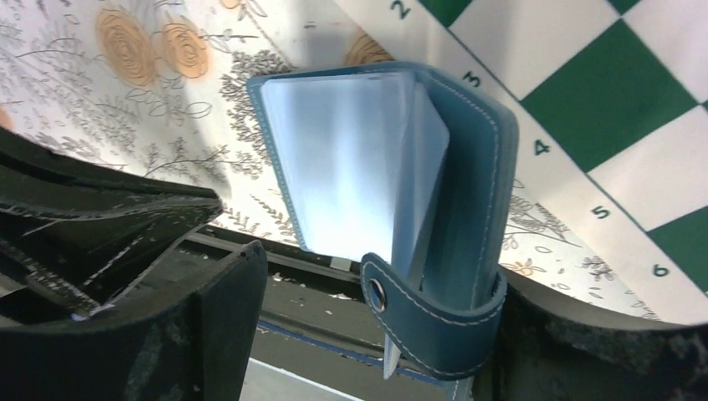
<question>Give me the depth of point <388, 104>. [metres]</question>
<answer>around 0.136 m</answer>
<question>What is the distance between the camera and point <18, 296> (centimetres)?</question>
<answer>around 16.0 cm</answer>
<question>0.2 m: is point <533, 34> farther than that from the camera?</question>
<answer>no</answer>
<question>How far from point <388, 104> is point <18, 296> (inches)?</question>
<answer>around 7.2 in</answer>
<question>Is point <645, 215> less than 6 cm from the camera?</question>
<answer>no</answer>
